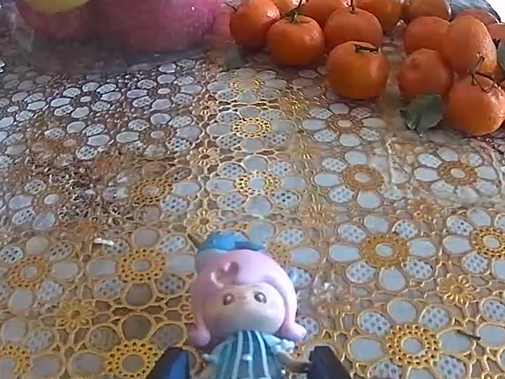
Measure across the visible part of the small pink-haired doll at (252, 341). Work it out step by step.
Real size ~ 3.0 cm
Endpoints: (191, 341), (297, 341)
Apparent size = 297 - 191 = 106 px
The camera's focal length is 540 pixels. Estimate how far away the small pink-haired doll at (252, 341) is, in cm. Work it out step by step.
Depth = focal length * real size / apparent size = 540 * 3.0 / 106 = 15.3 cm
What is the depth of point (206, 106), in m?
0.294
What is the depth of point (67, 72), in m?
0.335
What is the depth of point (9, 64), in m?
0.353
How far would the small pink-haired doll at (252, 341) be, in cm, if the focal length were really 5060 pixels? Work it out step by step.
Depth = focal length * real size / apparent size = 5060 * 3.0 / 106 = 143.2 cm
